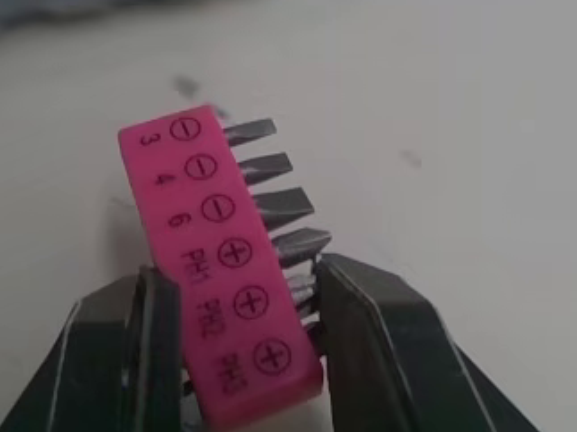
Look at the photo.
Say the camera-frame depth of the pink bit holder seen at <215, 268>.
The depth is 3.8 in.
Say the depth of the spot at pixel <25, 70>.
The depth is 5.5 in.
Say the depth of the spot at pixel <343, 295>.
The depth is 3.5 in.
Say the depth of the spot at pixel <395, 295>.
The depth is 3.3 in.
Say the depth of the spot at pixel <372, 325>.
The depth is 3.1 in.
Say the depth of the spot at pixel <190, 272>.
The depth is 3.8 in.
